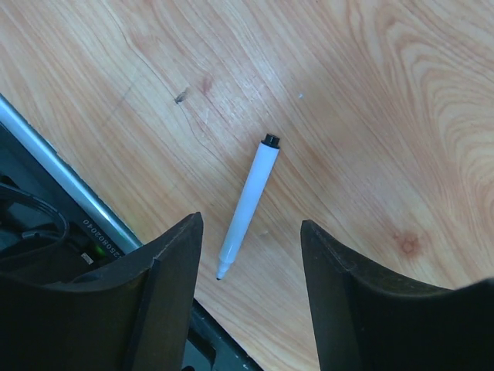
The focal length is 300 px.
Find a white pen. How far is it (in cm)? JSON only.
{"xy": [248, 207], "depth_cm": 15.5}
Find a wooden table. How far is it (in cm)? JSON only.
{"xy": [370, 116], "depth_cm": 14.3}
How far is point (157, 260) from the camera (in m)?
0.092
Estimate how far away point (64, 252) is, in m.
0.157
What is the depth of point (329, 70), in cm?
14.1
